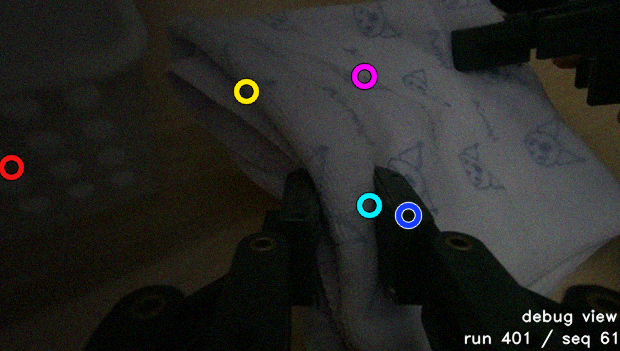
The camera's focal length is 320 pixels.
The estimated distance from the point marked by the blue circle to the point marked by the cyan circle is 0.7 inches.
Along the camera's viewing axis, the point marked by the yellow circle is 3.8 inches out.
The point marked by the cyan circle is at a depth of 3.7 inches.
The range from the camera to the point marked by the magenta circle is 6.0 inches.
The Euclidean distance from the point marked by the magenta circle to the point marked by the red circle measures 5.5 inches.
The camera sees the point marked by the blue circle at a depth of 3.0 inches.
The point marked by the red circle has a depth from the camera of 4.0 inches.
